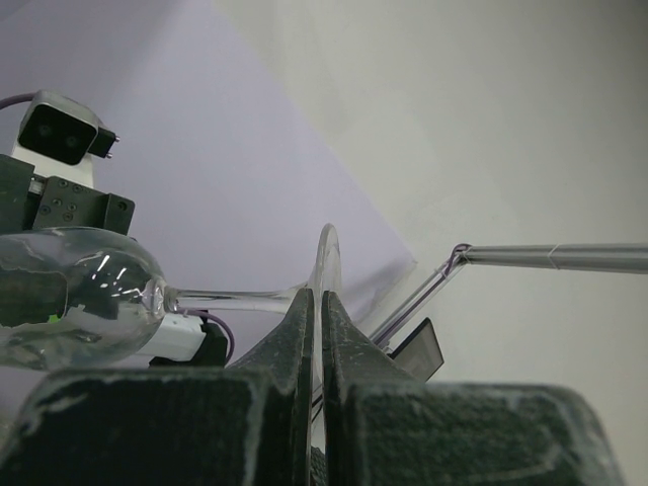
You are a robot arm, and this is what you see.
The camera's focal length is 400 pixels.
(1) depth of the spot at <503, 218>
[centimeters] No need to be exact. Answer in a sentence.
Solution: It's about 112 centimetres away.
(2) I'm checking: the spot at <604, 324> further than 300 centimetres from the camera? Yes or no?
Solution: no
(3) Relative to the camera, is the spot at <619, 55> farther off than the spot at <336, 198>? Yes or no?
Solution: yes
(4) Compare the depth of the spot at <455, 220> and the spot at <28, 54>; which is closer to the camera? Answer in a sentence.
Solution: The spot at <28, 54> is closer.
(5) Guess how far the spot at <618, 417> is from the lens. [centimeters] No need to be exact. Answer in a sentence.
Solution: It's roughly 118 centimetres from the lens.
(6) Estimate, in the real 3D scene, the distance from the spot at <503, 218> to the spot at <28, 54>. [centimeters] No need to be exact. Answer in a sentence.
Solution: The distance is about 121 centimetres.
